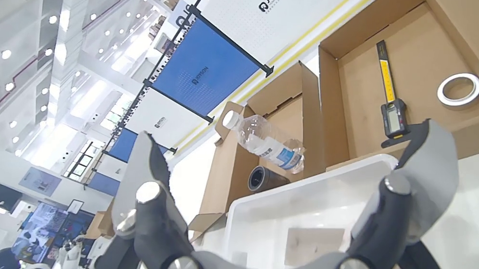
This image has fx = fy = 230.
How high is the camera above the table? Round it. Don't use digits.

twelve inches

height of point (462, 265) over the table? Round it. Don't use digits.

zero inches

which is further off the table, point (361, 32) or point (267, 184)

point (267, 184)

